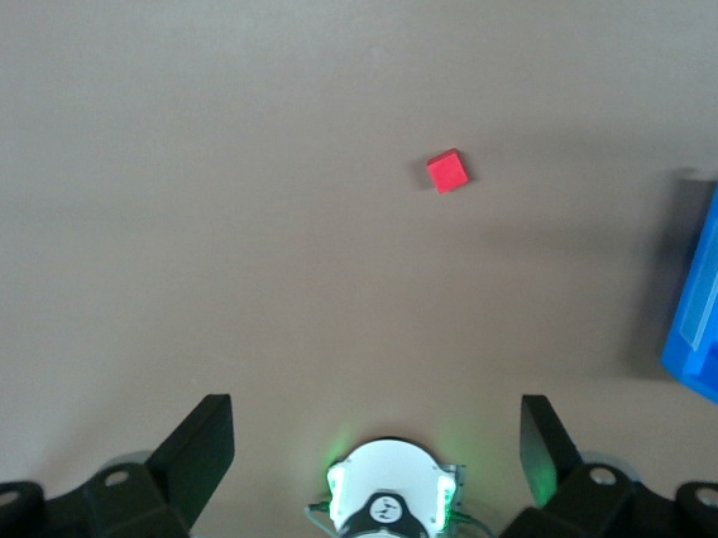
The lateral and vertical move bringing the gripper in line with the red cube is 5.3 cm right and 10.4 cm up.
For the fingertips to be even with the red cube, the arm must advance 37.7 cm.
